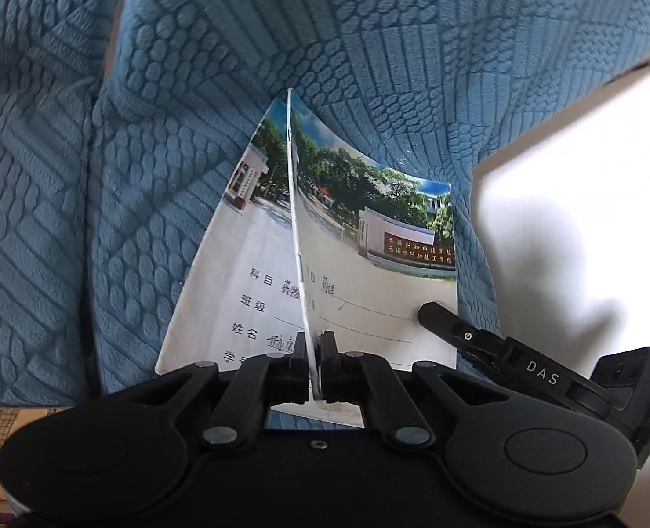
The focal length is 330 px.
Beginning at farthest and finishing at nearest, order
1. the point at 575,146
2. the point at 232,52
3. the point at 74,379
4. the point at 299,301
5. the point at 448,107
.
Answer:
the point at 575,146 → the point at 448,107 → the point at 299,301 → the point at 232,52 → the point at 74,379

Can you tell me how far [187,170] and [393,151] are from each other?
18.3 cm

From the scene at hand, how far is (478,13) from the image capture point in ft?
0.458

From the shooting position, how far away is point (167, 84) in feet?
0.474

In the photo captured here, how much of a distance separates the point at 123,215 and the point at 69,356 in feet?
0.250

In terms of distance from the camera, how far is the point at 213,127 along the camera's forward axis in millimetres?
182

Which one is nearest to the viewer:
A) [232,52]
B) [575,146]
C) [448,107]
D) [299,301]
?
[232,52]

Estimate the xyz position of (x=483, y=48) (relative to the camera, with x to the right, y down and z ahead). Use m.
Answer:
(0.111, -0.148, 0.173)

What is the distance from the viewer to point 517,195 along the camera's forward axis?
0.386 m

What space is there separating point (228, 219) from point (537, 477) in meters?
0.176

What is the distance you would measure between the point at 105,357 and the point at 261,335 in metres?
0.084

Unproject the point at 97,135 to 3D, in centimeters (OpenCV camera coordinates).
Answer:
(-12.9, -7.3, 14.5)

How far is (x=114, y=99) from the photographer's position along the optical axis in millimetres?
139

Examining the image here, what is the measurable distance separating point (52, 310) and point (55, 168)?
74 millimetres

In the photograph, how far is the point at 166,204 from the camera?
0.161m

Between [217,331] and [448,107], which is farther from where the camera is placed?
[448,107]

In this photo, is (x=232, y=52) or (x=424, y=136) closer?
(x=232, y=52)

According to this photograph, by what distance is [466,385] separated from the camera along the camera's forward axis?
0.081m

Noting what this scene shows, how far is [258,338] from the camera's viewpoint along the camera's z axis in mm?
171

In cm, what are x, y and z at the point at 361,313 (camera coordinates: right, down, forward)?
(2.4, 3.2, 21.3)

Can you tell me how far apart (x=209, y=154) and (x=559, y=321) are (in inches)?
16.75

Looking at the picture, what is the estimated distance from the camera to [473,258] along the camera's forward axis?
0.321 m

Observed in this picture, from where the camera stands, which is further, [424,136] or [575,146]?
[575,146]
